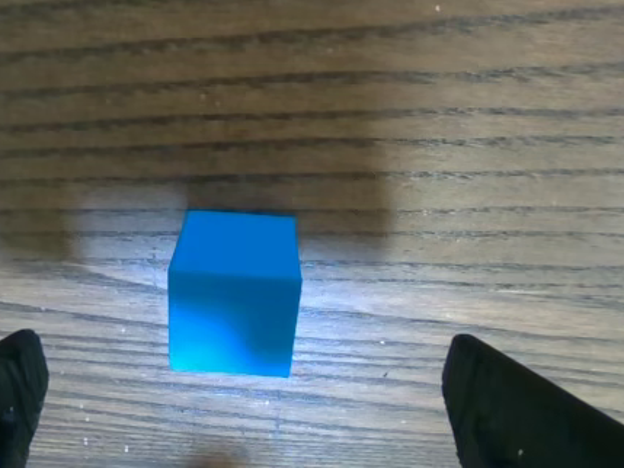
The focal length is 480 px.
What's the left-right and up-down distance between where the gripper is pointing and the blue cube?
left 0.2 cm and up 1.6 cm
